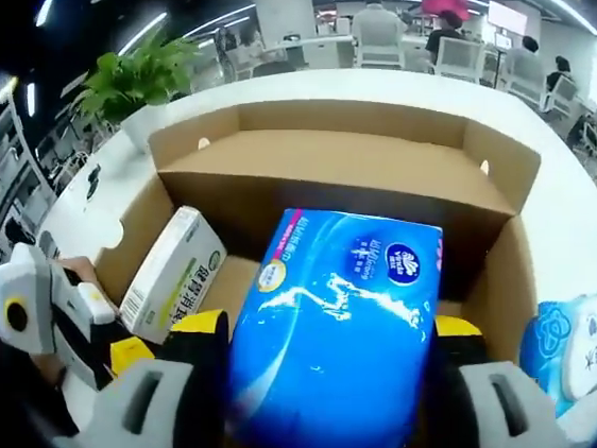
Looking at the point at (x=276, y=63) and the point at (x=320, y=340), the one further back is the point at (x=276, y=63).
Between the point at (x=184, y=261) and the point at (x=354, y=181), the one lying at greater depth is the point at (x=184, y=261).
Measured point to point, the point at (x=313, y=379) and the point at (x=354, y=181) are 4.0 inches apart.
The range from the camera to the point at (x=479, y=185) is 4.4 inches.
